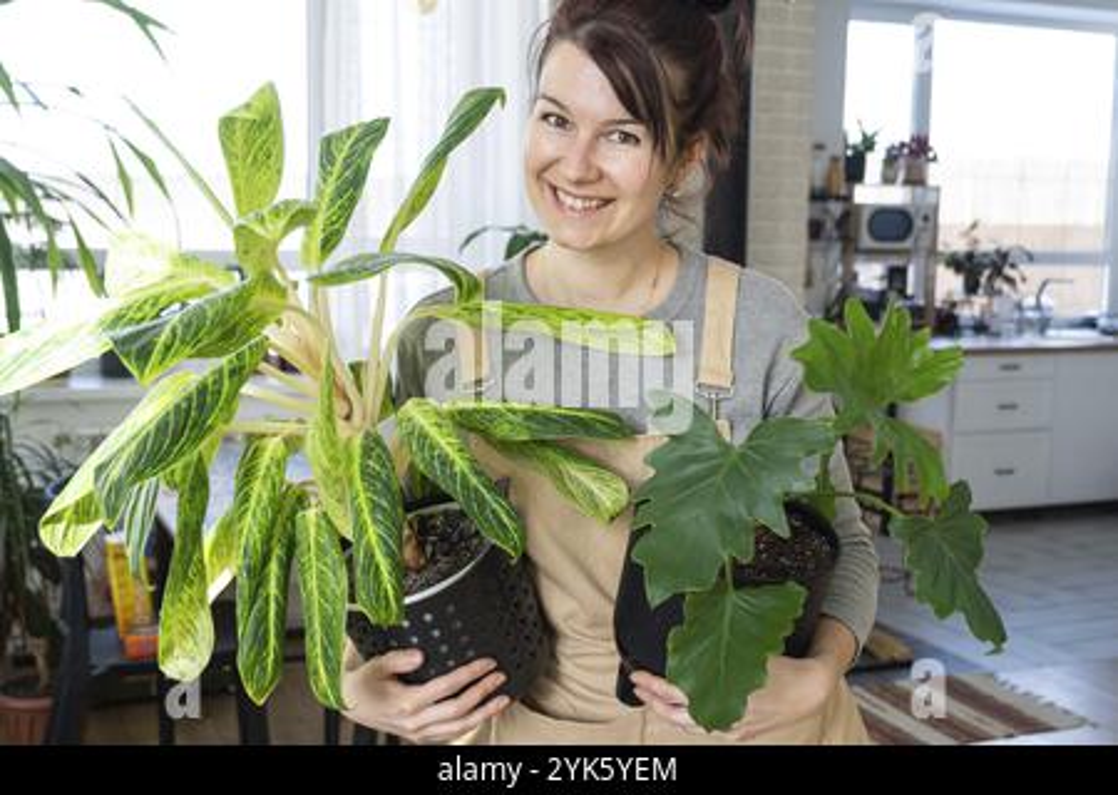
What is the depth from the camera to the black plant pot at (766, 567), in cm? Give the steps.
Edges: (614, 603), (822, 602)
Actual size across the line of sight ≈ 17.6 cm
Size in pixels = sqrt((822 - 614)^2 + (603 - 602)^2) = 208 px
Focal length ≈ 1210 px
Distance from the camera = focal length * actual size / size in pixels = 1210 * 17.6 / 208 = 102.4 cm
